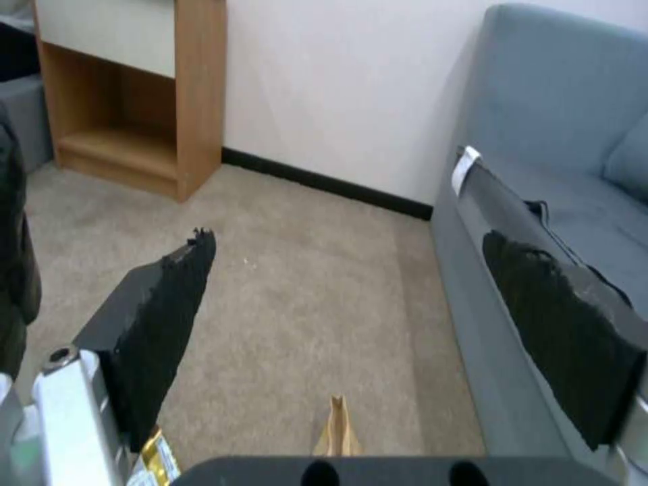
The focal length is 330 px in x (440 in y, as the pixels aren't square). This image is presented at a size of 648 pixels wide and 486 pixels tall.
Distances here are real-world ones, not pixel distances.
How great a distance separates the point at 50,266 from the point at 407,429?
771 mm

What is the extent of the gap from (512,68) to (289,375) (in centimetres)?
88.3

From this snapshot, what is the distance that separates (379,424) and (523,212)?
1.252ft

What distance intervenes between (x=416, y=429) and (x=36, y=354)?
663 millimetres

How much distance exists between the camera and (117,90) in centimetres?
115.9

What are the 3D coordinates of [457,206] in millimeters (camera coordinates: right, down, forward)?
(344, -74, 850)

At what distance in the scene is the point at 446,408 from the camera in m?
0.643

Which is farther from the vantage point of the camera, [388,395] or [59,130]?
[59,130]

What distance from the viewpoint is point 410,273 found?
965mm

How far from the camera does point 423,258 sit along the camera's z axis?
1.038 metres

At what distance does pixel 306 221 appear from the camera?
3.488 feet

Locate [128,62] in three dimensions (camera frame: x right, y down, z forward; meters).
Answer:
(-0.522, -0.364, 0.866)

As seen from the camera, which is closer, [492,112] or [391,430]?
[391,430]

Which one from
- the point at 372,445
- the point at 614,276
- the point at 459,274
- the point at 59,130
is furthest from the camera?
the point at 59,130

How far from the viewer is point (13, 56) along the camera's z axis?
879 mm

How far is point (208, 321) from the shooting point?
677 mm

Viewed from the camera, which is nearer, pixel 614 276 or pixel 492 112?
pixel 614 276

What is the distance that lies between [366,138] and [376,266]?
0.404 m

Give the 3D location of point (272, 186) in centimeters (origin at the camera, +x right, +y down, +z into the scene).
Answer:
(-19.1, -15.9, 119.3)

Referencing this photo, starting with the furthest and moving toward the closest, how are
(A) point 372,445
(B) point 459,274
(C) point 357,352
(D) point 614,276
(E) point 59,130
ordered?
1. (E) point 59,130
2. (B) point 459,274
3. (C) point 357,352
4. (A) point 372,445
5. (D) point 614,276

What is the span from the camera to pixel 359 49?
3.583 feet

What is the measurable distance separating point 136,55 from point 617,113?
1.319 meters

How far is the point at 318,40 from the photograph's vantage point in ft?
3.591
